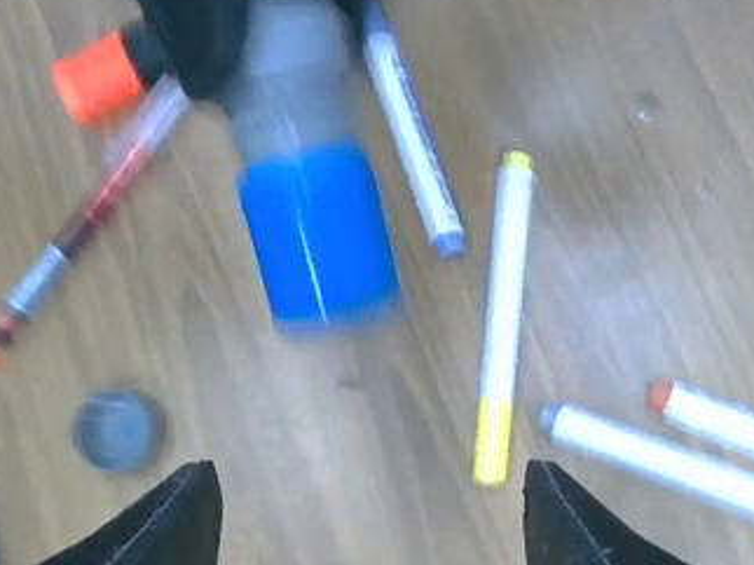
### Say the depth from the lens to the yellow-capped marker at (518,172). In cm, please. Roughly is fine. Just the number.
35

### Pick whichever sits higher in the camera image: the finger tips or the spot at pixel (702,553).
the finger tips

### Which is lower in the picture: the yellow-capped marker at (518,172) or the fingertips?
the fingertips

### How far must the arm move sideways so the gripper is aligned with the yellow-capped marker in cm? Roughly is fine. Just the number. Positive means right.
+5

